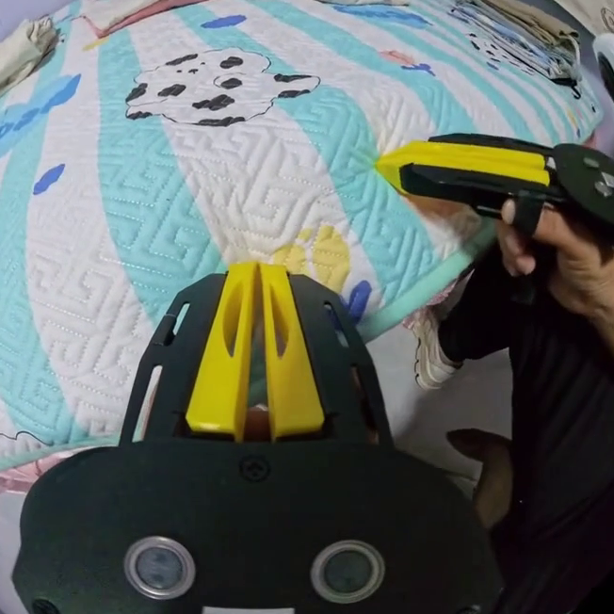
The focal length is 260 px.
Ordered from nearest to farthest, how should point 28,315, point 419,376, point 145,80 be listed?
point 28,315
point 145,80
point 419,376

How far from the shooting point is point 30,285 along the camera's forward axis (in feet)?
0.582

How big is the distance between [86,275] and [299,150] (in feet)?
0.808

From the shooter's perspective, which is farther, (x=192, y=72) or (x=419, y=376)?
(x=419, y=376)

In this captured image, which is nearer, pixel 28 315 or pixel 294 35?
pixel 28 315

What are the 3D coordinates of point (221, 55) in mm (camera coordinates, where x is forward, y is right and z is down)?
(299, -130, -425)

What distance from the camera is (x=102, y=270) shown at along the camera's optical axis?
0.195m

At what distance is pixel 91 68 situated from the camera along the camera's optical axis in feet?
0.897

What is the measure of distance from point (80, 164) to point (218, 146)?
0.613 ft

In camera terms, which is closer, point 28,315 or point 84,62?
point 28,315

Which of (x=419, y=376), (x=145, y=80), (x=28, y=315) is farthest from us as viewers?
(x=419, y=376)

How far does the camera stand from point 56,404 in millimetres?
171

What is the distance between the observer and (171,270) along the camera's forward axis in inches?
8.14

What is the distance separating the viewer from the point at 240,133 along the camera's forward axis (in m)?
0.237

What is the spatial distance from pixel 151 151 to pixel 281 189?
158 millimetres

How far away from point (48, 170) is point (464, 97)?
2.255ft

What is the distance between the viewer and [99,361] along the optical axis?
18.8 cm

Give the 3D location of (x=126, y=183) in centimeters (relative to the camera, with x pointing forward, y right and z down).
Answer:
(21.1, -18.5, -12.4)

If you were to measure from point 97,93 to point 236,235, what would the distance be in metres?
0.404

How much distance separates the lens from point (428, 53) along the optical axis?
39.0 cm

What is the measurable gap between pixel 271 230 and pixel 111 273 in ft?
0.509

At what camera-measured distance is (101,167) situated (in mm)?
212

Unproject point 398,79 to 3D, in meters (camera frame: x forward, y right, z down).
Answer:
(0.330, 0.175, -0.370)
